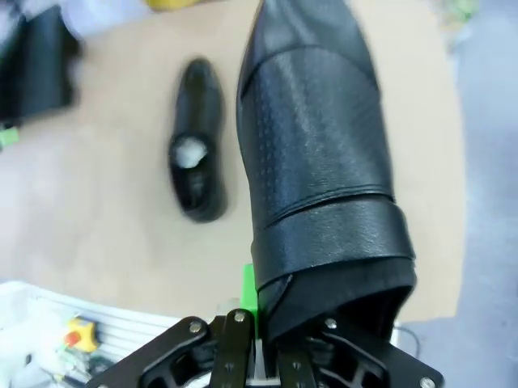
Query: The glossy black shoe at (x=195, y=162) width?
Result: I'd say 7 cm.
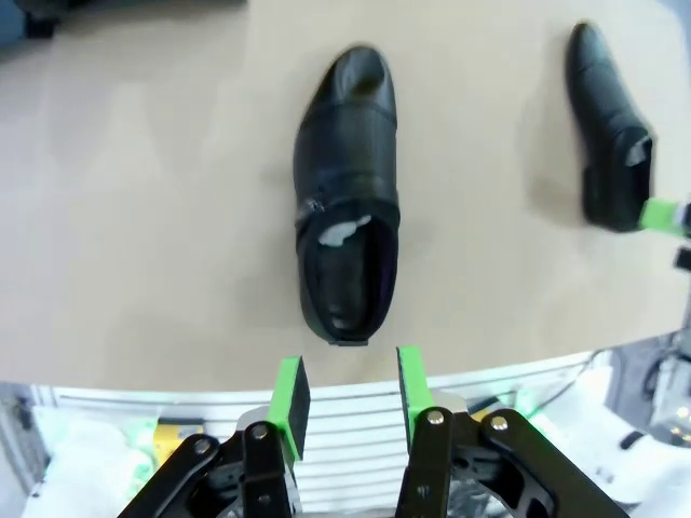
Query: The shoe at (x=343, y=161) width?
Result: I'd say 8 cm.
